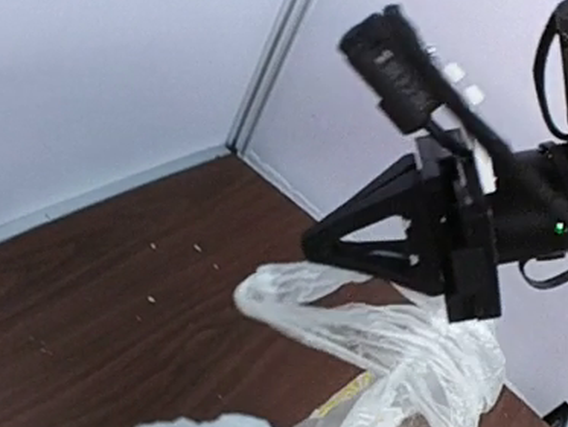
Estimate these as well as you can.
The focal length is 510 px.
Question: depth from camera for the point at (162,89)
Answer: 65.8 centimetres

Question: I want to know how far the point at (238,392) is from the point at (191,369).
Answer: 5.5 centimetres

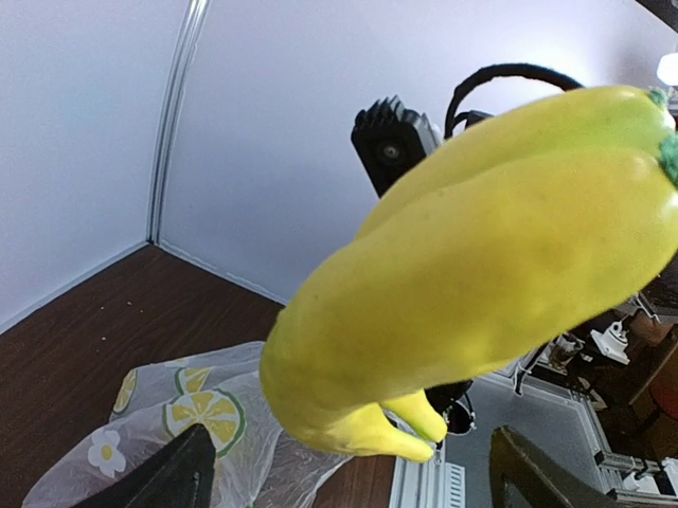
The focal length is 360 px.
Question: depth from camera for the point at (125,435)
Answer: 20.0 centimetres

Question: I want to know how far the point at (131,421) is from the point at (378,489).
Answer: 38.9 centimetres

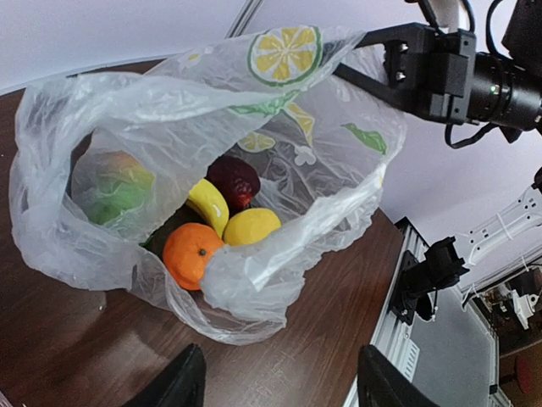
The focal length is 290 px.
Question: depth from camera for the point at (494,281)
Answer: 63.3 centimetres

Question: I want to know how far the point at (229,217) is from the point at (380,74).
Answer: 27.2 centimetres

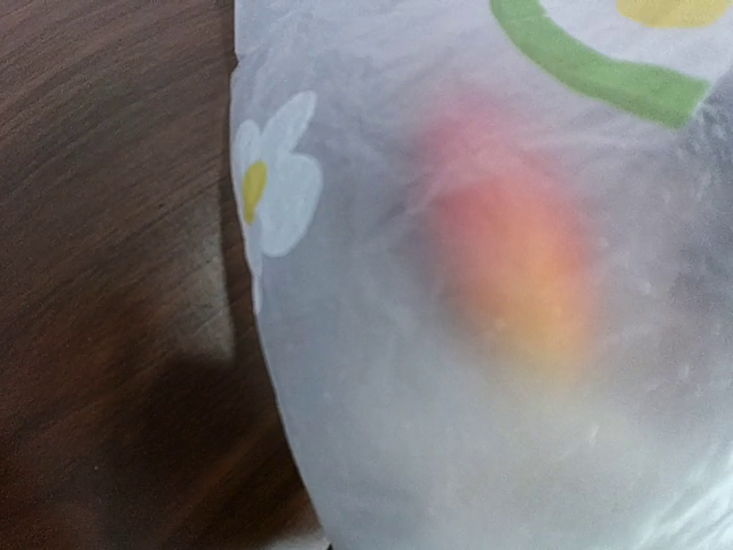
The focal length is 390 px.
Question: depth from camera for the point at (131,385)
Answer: 9.8 centimetres

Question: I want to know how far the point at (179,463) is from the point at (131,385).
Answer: 2.8 centimetres

